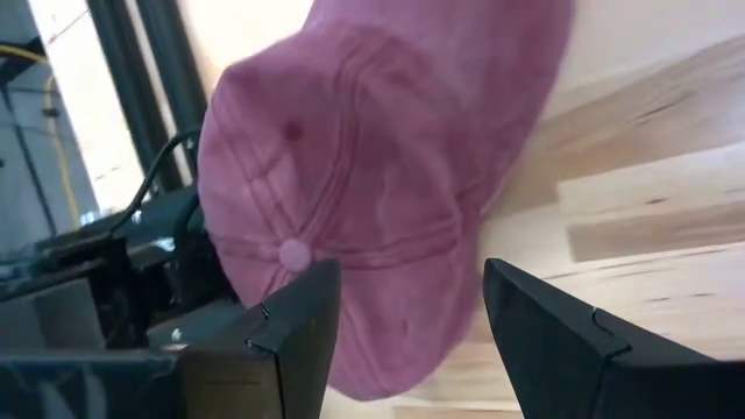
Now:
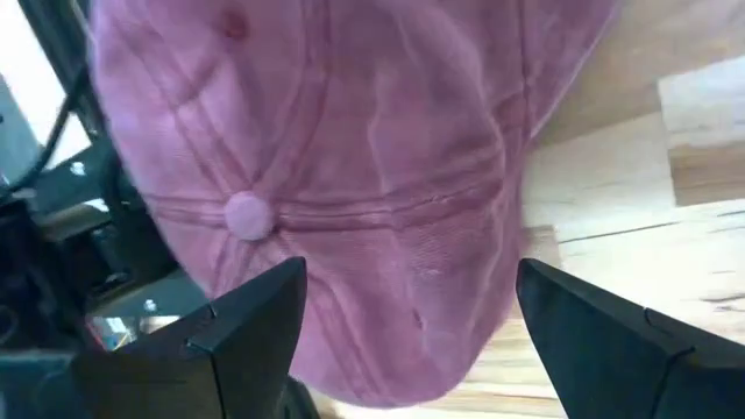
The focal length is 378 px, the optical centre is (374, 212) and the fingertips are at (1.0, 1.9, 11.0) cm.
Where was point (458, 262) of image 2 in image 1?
[432, 287]
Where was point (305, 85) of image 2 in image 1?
[336, 171]
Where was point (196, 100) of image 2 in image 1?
[265, 177]
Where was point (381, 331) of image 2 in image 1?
[379, 337]
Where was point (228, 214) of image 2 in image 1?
[281, 253]
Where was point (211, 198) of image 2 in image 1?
[268, 241]
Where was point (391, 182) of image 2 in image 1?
[390, 237]
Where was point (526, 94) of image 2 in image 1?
[477, 188]
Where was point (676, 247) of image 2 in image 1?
[576, 291]
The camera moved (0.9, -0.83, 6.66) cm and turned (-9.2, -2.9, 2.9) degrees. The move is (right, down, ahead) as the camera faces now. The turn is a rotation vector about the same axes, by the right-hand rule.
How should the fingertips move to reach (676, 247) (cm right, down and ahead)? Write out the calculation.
In image 1: (576, 291)
Lens distortion: small
With the camera's turn undone = (576, 291) rotated by (9.2, 2.9, -2.9) degrees = (600, 220)
Parallax in x = 600 − 676 = -76 px
Pixels from centre = 600 − 374 = 226 px
Depth = (focal length × move right − pixels from centre × move ahead) ÷ parallax = (378 × 0.9 − 226 × 6.66) ÷ (-76) = (340.2 − 1505.16) ÷ (-76) = -1164.96 ÷ (-76) = 15.3 cm
Right of the camera ≈ 12.4 cm
Down from the camera ≈ 1.4 cm
Offset = (right, down, depth) − fingertips = (12.4, 1.4, 15.3) − (1.0, 1.9, 11.0) = (11.4, -0.5, 4.3) cm
Between the fingers? no
